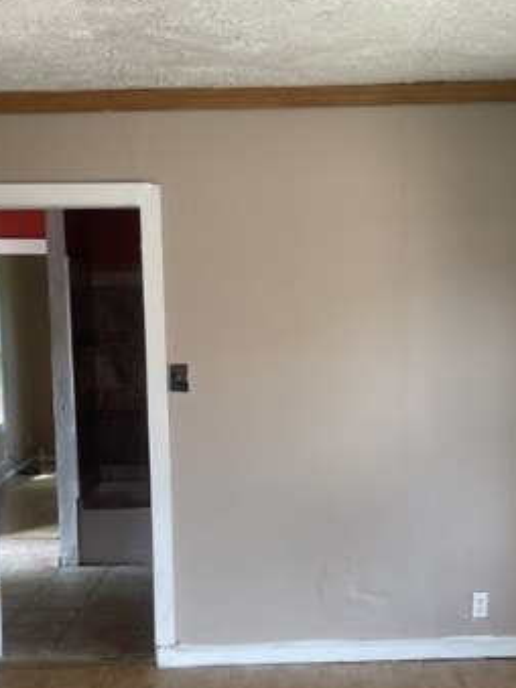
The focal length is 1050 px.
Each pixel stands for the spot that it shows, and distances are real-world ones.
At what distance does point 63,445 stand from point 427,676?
10.2 feet

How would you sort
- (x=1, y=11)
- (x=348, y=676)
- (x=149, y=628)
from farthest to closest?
(x=149, y=628)
(x=348, y=676)
(x=1, y=11)

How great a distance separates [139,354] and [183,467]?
118 inches

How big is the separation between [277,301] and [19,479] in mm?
6180

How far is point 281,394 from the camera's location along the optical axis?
4.47 metres

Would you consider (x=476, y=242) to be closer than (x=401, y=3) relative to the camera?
No

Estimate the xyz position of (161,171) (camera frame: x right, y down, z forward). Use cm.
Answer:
(-40, -71, 449)

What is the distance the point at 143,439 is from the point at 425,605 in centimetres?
323

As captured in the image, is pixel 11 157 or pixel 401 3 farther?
pixel 11 157

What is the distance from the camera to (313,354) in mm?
4467

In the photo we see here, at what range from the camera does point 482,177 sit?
447 centimetres

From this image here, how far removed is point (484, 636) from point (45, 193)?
2659 mm

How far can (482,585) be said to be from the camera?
446cm

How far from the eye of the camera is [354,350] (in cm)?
447

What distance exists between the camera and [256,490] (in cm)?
447

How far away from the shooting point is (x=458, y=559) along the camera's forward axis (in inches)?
176

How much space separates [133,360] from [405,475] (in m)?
3.29

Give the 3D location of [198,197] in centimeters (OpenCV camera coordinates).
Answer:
(-25, -60, 449)

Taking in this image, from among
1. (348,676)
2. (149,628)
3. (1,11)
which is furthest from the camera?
(149,628)

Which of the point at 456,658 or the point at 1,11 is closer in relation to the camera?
the point at 1,11

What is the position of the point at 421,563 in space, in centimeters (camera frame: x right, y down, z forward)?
(71, 95, 446)

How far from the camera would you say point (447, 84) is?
4.41 m

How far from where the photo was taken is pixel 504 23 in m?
3.54
